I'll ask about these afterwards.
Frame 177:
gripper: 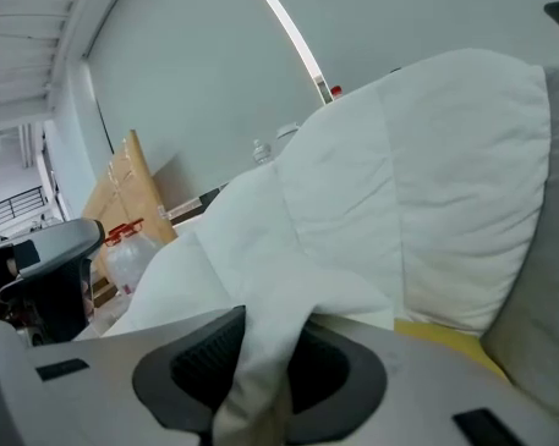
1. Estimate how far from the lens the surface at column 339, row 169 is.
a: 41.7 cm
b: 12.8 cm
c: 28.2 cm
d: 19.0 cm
c
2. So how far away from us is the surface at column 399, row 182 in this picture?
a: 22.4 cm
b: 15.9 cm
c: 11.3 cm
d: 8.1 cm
a
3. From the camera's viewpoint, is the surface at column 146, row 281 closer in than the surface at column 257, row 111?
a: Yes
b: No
a
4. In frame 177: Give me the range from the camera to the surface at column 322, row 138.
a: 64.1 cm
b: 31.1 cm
b
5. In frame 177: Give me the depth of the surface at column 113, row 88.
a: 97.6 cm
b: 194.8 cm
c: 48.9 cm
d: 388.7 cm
a
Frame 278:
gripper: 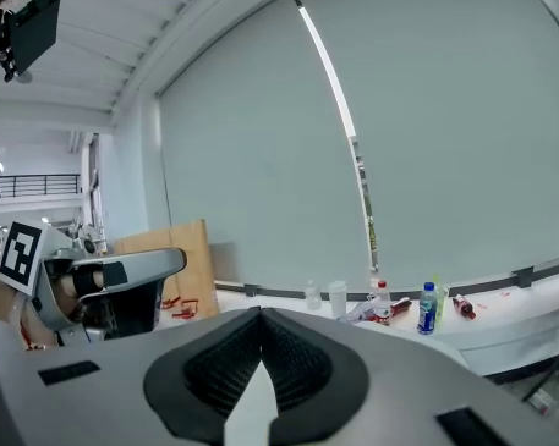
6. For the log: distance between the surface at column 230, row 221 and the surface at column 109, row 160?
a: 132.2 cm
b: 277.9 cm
b
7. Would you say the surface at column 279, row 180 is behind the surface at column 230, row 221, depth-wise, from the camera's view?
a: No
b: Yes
a
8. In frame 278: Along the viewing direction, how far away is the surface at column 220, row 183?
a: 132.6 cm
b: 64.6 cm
a
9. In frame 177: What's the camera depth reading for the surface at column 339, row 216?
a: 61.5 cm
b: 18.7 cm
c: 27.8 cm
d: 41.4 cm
c
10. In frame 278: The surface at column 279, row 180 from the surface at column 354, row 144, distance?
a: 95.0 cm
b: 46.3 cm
b
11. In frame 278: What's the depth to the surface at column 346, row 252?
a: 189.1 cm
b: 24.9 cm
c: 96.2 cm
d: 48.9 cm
c
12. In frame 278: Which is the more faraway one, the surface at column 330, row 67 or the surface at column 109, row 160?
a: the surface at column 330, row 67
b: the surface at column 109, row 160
b
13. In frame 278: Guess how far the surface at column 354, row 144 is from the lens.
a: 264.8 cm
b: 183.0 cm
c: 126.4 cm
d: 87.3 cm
d
